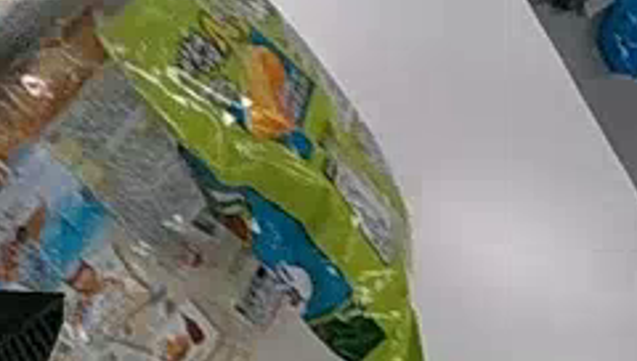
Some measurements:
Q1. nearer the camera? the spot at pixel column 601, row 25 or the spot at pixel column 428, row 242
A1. the spot at pixel column 428, row 242

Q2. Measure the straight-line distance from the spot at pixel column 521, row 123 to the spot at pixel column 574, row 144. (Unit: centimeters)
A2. approx. 10.2 centimeters

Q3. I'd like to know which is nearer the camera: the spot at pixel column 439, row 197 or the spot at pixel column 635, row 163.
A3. the spot at pixel column 439, row 197

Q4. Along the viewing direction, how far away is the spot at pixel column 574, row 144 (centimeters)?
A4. approx. 62.1 centimeters

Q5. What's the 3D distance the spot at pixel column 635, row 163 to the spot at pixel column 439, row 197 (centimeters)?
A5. approx. 234.7 centimeters

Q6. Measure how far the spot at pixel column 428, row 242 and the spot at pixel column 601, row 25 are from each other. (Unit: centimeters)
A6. approx. 201.4 centimeters

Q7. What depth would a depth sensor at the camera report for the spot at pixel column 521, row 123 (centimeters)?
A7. approx. 55.4 centimeters

